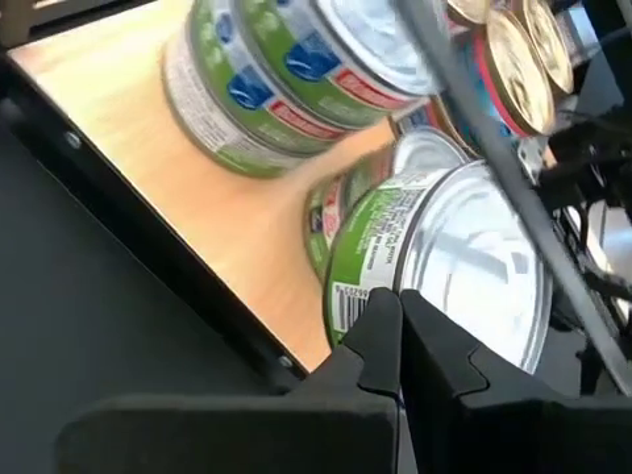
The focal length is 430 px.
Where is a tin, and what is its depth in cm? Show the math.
Position in the image: (213, 131)
Opposite edges: (165, 60), (276, 175)
Apparent span = √((276 − 165)² + (175 − 60)²) = 160 px
Physical span ≈ 6.7 cm
Depth = focal length × physical span ÷ apparent span = 430 × 6.7 ÷ 160 = 18.0 cm
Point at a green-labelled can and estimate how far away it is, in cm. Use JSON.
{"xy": [331, 83], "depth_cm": 14.4}
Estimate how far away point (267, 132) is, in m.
0.170
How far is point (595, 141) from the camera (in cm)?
51.1
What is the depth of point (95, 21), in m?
0.173
